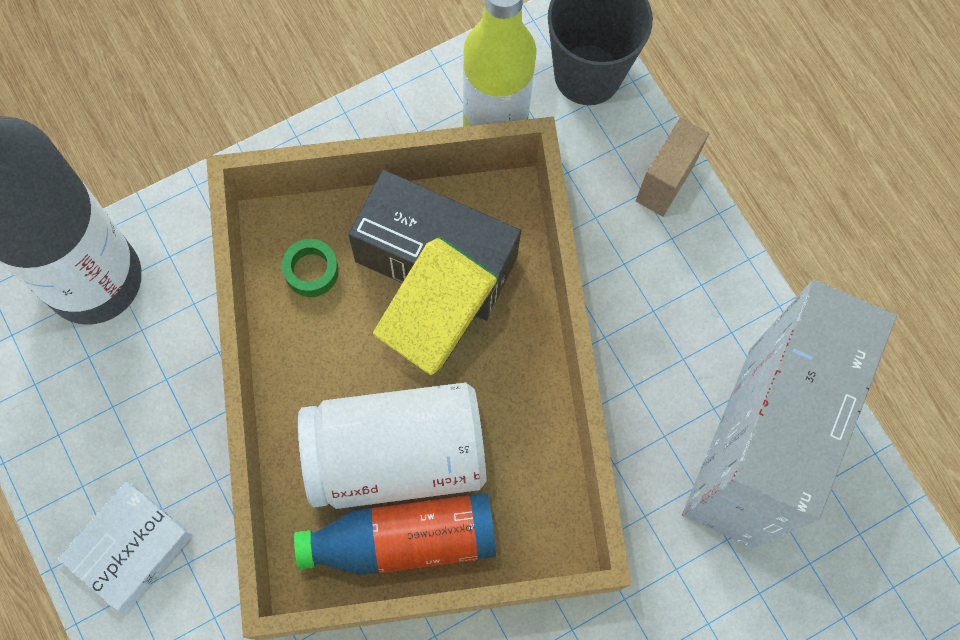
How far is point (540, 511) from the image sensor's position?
101.9 cm

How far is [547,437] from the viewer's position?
3.401 feet

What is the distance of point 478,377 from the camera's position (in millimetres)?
1050

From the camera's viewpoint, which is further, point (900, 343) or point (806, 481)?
point (900, 343)

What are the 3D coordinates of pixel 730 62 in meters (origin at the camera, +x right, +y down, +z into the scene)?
(0.444, -0.456, 2.135)

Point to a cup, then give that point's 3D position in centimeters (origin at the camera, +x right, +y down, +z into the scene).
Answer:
[596,42], at (11.0, -26.2, 113.6)

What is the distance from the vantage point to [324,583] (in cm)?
99.9

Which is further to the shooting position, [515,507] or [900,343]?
[900,343]

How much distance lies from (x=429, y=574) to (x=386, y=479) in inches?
4.19

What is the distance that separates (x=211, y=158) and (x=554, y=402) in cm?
36.0

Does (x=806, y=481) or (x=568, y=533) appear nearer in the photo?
(x=806, y=481)

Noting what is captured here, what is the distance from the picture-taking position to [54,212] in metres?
0.861

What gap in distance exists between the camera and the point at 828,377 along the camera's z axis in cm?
85.4

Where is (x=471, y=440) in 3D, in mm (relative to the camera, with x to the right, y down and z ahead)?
(-7, 95, 947)

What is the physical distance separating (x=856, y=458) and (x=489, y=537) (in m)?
0.330

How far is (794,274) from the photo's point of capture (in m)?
2.026

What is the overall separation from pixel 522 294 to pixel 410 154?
0.158 meters

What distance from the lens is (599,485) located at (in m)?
0.954
